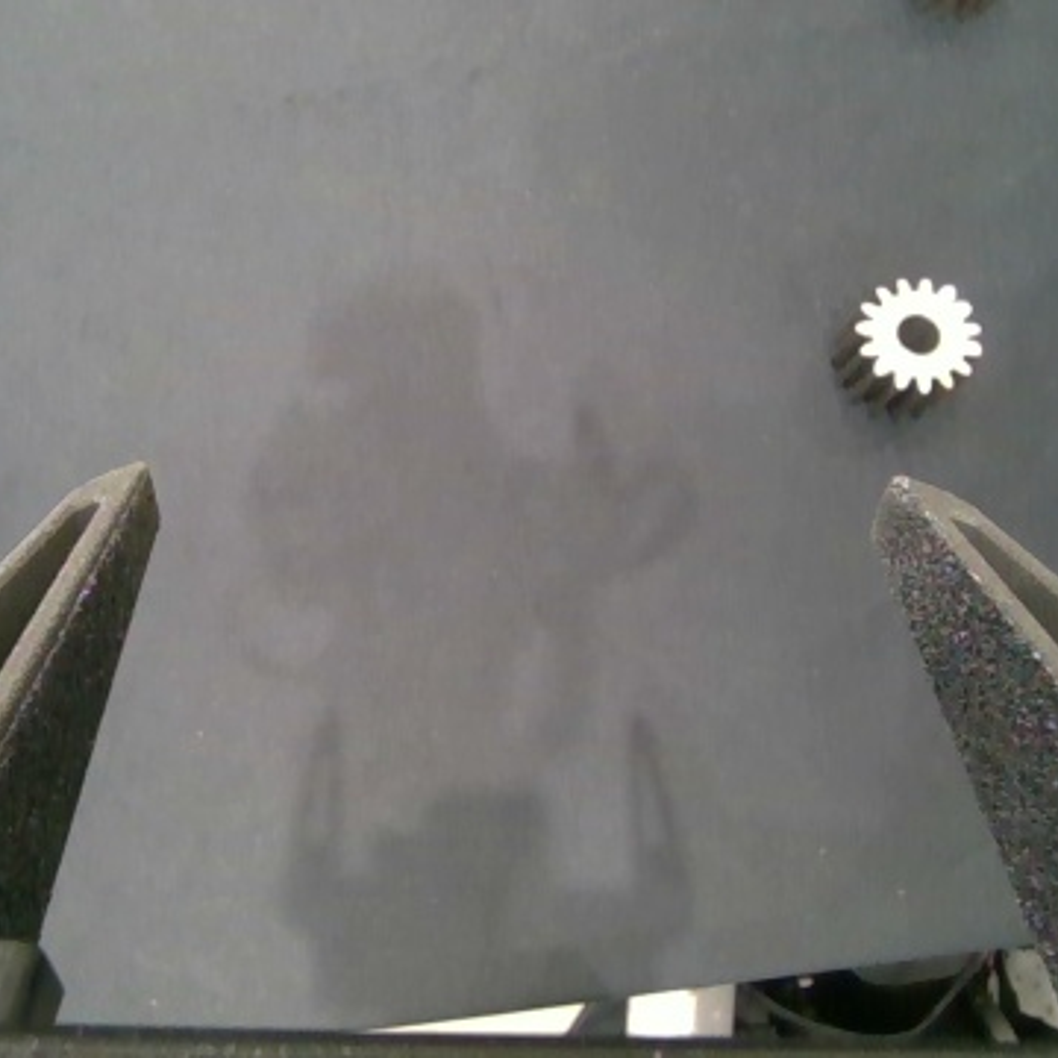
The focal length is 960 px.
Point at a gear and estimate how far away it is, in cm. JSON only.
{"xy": [903, 357], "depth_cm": 32.4}
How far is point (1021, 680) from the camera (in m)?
0.093
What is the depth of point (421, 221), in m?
0.368
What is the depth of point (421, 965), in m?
0.310
